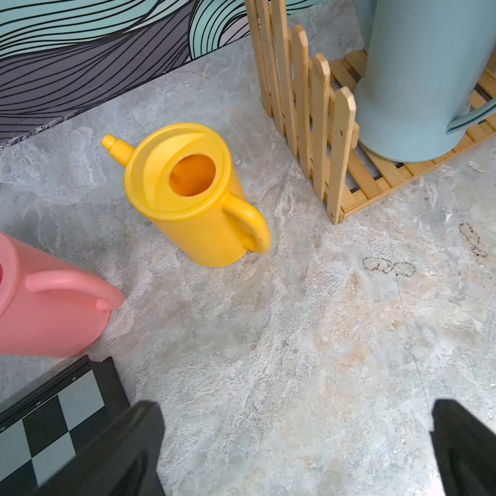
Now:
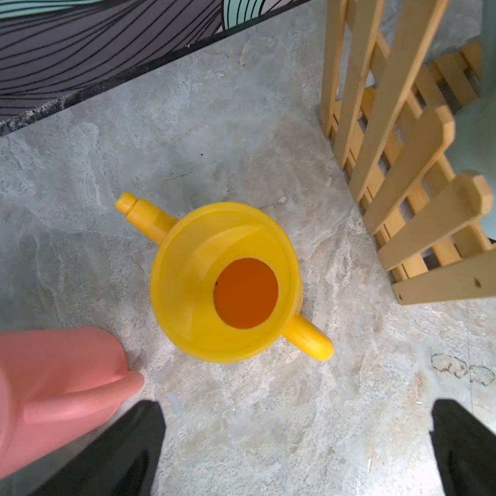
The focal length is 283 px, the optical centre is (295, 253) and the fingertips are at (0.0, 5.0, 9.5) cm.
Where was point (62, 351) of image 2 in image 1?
[57, 259]
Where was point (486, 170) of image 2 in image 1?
[375, 106]
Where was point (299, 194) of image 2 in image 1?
[250, 157]
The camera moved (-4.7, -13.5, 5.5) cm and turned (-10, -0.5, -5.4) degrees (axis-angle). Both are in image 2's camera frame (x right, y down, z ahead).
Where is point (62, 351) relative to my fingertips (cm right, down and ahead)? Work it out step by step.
Same point in image 1: (57, 259)
Lens distortion: small
Corrected for the turn = (57, 259) rotated by (10, 0.5, 5.4) degrees = (60, 187)
Disparity in y = 187 - 351 = -164 px
Pixels from centre = 187 - 253 = -66 px
Depth = (focal length * move down - pixels from centre * move ahead) / disparity = (283 * (-13.5) - (-66) * 5.5) / (-164) = (-3820.5 - (-363)) / (-164) = -3457.5 / (-164) = 21.1 cm
Right of the camera ≈ -17.5 cm
Down from the camera ≈ 6.9 cm
Offset = (right, down, depth) - fingertips = (-17.5, 6.9, 21.1) - (0.0, 5.0, 9.5) = (-17.5, 1.9, 11.6) cm
Between the fingers? no
